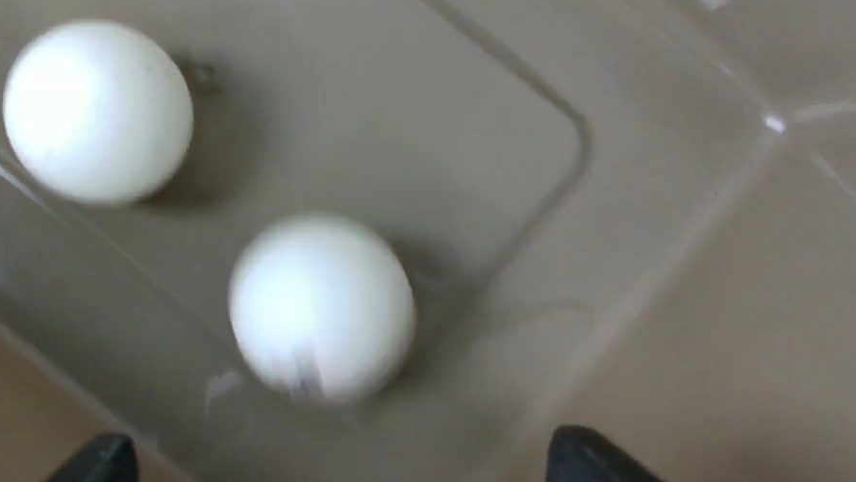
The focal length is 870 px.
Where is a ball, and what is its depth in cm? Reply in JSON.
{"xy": [96, 89], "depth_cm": 17.5}
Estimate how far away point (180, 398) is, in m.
0.212
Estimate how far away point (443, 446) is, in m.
0.210
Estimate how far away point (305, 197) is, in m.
0.211
